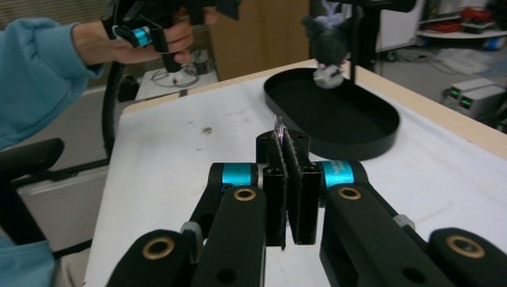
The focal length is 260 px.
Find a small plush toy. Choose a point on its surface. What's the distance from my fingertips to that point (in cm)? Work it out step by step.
Where the fingertips would meet: at (274, 158), depth: about 11.2 cm
Small plush toy: at (328, 30), depth: about 42.2 cm
Ahead = object depth - fingertip depth = 42.2 - 11.2 = 31.0 cm
Right of the fingertips: about 11.2 cm
Down from the fingertips: about -19.0 cm
Straight-line distance = sqrt(ahead^2 + right^2 + down^2) = sqrt(31.0^2 + 11.2^2 + (-19.0)^2) = 38.0 cm
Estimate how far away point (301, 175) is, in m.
0.08
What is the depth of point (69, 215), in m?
1.25
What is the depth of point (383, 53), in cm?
232.4
